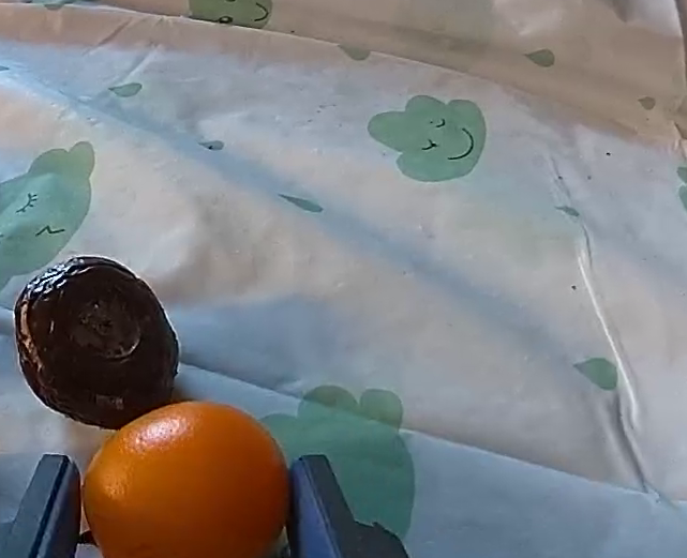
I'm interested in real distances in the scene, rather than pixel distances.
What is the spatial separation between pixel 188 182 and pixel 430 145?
0.302 feet

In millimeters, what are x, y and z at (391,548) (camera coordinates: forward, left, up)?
(95, -9, -41)

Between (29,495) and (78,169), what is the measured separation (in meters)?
0.142

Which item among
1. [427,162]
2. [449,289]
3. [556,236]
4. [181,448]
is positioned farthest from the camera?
[427,162]

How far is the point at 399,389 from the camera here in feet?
0.522

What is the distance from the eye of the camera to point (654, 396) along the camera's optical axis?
0.536 ft

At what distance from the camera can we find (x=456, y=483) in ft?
0.469

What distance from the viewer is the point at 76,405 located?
130 mm

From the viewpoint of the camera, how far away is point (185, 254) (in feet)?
0.600

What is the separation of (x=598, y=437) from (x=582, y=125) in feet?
0.506

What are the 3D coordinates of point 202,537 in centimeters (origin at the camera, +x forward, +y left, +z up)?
(10.3, 2.2, -4.3)

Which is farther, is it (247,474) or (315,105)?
(315,105)

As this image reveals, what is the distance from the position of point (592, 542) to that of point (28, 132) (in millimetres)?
225

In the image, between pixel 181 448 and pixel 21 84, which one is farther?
pixel 21 84

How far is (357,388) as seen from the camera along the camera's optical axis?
0.519 ft

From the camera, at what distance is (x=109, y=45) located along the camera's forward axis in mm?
277

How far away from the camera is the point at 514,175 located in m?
0.229

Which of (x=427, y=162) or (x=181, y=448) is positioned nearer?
(x=181, y=448)

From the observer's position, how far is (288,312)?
173 millimetres

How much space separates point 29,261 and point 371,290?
0.099m

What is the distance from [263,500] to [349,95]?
18.9cm

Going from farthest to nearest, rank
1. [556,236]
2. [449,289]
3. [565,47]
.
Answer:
[565,47] > [556,236] > [449,289]

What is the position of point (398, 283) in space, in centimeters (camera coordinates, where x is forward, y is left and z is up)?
(18.4, -1.5, -0.1)
